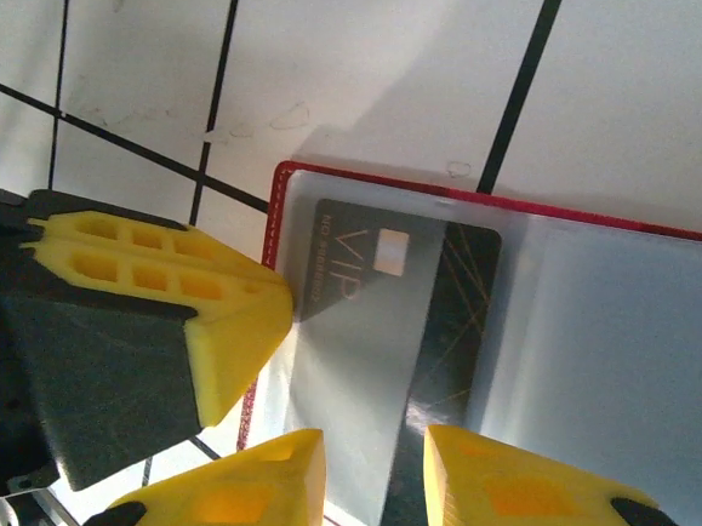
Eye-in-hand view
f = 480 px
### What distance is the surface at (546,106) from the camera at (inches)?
4.3 in

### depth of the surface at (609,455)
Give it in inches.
3.9 in

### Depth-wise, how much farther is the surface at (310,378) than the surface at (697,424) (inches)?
2.1 in

